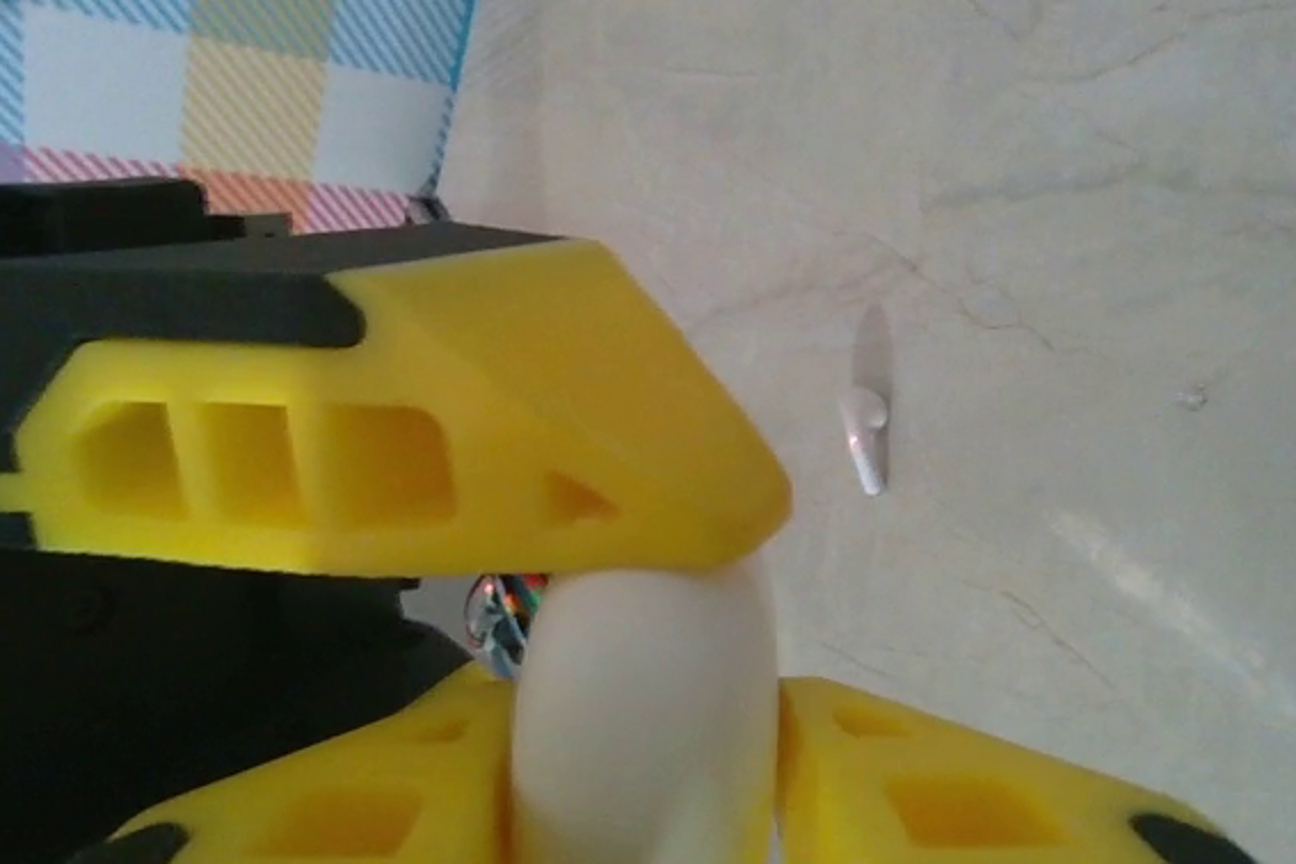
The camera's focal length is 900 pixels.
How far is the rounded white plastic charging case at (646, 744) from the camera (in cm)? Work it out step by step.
True size ≈ 2.3 cm
Opposite edges: (510, 744), (776, 744)
Apparent size = 776 − 510 = 266 px
Distance from the camera = focal length × true size ÷ apparent size = 900 × 2.3 ÷ 266 = 7.8 cm
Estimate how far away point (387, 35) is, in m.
0.622
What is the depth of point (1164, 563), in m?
0.202
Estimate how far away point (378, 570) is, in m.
0.073
